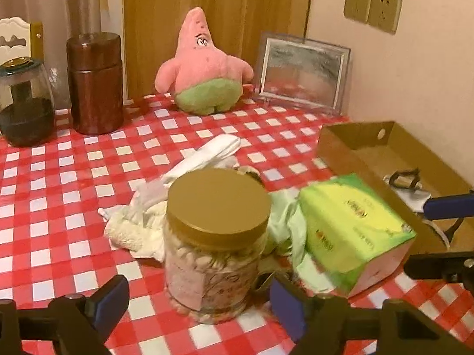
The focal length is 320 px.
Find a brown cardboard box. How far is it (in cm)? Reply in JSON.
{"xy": [371, 150], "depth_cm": 61.5}
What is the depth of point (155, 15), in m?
0.646
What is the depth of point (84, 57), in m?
0.526
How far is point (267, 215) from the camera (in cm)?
27.3
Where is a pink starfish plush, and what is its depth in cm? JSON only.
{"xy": [205, 79], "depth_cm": 63.2}
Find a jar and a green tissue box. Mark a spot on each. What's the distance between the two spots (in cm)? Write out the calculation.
Jar: at (217, 211), depth ~ 27.2 cm
Green tissue box: at (357, 240), depth ~ 31.6 cm
Offset across the image ~ 15.6 cm
Depth offset = 31.6 - 27.2 = 4.4 cm
Total distance = sqrt(offset across the image**2 + depth offset**2) = sqrt(15.6**2 + 4.4**2) = 16.2 cm
